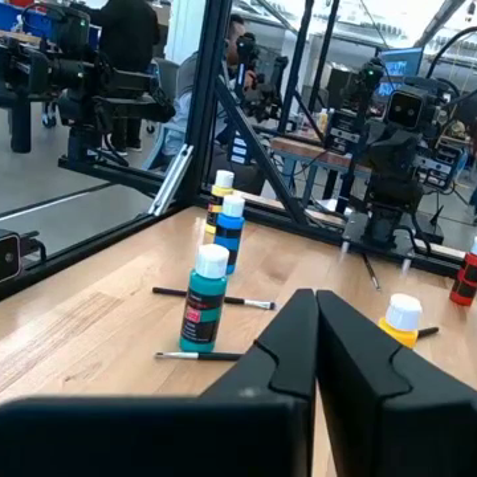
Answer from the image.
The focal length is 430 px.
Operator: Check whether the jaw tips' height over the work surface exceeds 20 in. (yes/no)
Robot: no
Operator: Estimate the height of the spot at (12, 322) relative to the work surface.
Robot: 0.0 in
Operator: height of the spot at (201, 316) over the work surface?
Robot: 1.7 in
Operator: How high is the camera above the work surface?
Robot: 9.8 in
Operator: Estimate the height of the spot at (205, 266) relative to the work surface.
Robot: 3.5 in
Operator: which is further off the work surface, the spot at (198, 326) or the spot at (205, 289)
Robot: the spot at (205, 289)
